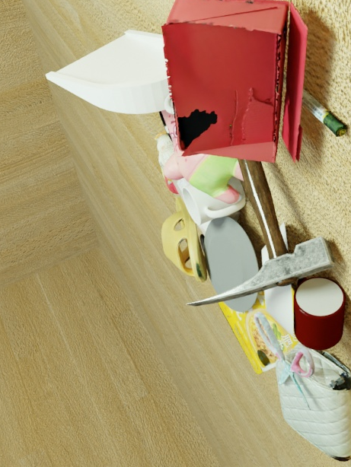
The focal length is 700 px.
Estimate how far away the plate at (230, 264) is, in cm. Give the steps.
Edge pixels: (224, 216), (242, 311)
Actual span across the view ≈ 17.4 cm
Apparent span = sqrt((242 - 224)^2 + (311 - 216)^2) = 97 px
Depth = focal length * actual span / apparent span = 700 * 17.4 / 97 = 125.6 cm
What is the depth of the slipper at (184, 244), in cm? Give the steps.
Edge pixels: (175, 196), (192, 276)
Actual span across the view ≈ 16.7 cm
Apparent span = sqrt((192 - 175)^2 + (276 - 196)^2) = 82 px
Depth = focal length * actual span / apparent span = 700 * 16.7 / 82 = 142.6 cm
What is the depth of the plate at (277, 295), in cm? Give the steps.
Edge pixels: (282, 223), (289, 333)
Actual span across the view ≈ 17.1 cm
Apparent span = sqrt((289 - 282)^2 + (333 - 223)^2) = 110 px
Depth = focal length * actual span / apparent span = 700 * 17.1 / 110 = 108.8 cm
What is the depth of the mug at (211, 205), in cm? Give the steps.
Edge pixels: (186, 208), (240, 181)
Actual span across the view ≈ 10.7 cm
Apparent span = sqrt((240 - 186)^2 + (208 - 181)^2) = 60 px
Depth = focal length * actual span / apparent span = 700 * 10.7 / 60 = 124.8 cm
